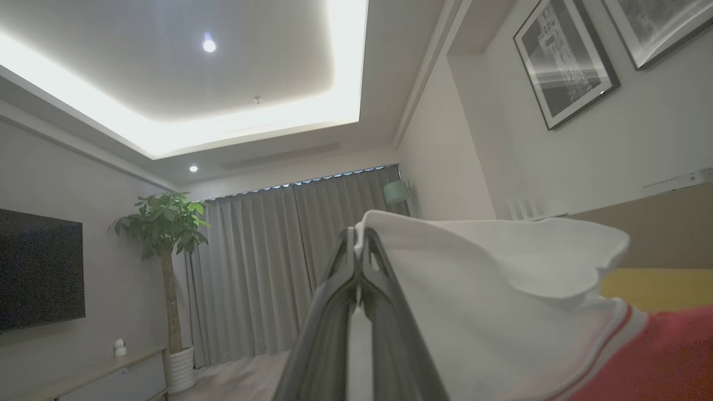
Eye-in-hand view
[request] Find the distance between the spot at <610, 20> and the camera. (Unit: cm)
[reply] 105
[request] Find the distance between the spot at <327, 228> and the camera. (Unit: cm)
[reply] 360
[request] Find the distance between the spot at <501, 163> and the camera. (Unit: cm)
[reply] 176
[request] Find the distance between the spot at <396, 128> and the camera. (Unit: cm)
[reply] 335
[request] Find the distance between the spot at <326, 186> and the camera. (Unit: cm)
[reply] 371
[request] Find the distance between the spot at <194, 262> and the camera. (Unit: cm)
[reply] 344
